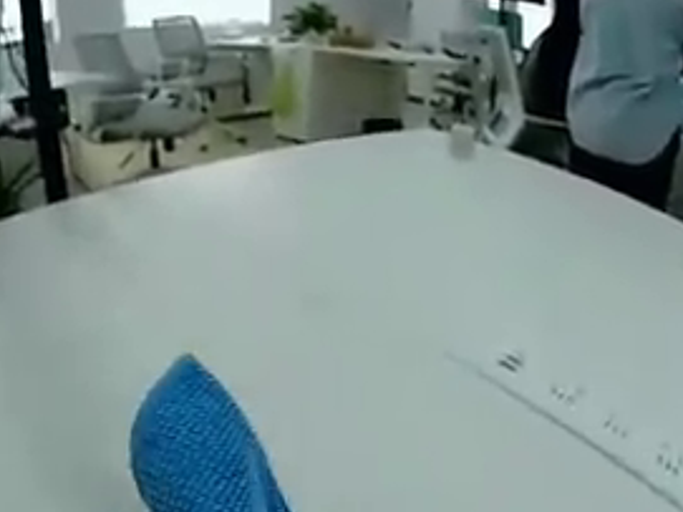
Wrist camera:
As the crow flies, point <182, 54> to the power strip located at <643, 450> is 400 cm.
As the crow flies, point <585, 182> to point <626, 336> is 49 cm.
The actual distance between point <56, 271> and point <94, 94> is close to 234 cm.
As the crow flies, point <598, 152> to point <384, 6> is 505 cm.
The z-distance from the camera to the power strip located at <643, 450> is 28 cm.
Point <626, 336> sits 39 cm from the camera.
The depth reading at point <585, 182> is 81 cm.
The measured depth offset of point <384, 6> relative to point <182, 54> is 225 cm.
